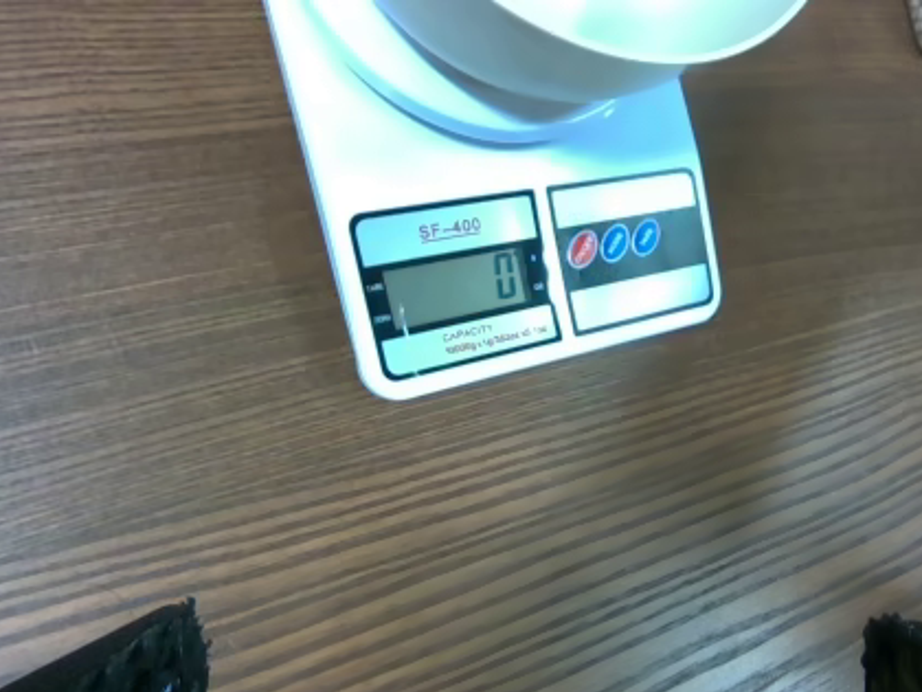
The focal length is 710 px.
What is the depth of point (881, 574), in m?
0.344
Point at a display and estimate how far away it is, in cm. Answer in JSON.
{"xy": [446, 288], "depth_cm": 24.3}
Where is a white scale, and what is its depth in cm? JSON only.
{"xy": [514, 207], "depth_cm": 25.2}
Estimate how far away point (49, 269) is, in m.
0.211
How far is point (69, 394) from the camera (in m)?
0.211
